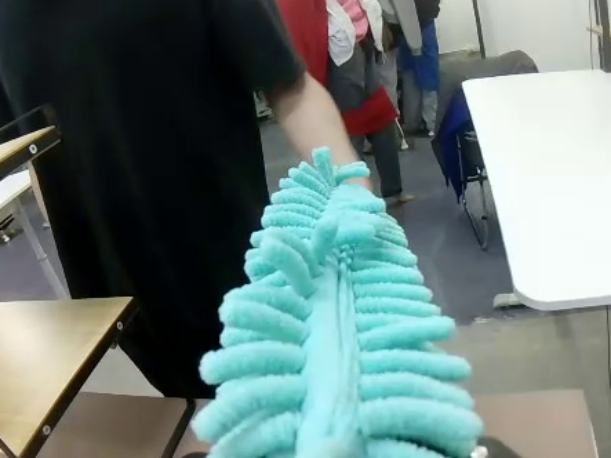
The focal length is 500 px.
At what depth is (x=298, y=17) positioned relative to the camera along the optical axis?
2119 millimetres

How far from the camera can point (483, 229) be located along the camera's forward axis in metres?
2.25

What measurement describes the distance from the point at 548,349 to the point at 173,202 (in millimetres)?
1376

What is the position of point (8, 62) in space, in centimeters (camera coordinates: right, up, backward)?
(-41.0, 23.4, -57.7)

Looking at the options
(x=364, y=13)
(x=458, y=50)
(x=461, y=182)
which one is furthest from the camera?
(x=458, y=50)

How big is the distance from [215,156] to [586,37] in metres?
3.41

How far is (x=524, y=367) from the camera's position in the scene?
1.45 metres

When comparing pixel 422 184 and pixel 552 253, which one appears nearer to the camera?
pixel 552 253

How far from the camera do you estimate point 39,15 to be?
0.54 metres

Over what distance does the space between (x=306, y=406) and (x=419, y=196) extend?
270.7cm

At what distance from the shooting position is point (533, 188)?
0.78 metres

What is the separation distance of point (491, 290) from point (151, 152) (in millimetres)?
1603

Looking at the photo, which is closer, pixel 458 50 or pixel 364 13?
pixel 364 13

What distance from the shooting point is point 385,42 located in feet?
9.62

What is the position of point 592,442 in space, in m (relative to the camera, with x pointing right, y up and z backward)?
(0.255, -0.187, -0.361)

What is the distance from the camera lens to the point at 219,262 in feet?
2.23

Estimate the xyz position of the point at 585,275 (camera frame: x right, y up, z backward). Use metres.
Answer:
(0.348, -0.054, -0.549)

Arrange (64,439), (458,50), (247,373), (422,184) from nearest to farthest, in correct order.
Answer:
(247,373) < (64,439) < (422,184) < (458,50)

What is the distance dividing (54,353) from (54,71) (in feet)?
1.19

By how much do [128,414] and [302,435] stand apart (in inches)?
21.34

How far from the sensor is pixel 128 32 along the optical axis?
1.776 feet

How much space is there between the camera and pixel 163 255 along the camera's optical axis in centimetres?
65.3

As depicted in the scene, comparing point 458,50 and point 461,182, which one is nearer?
point 461,182
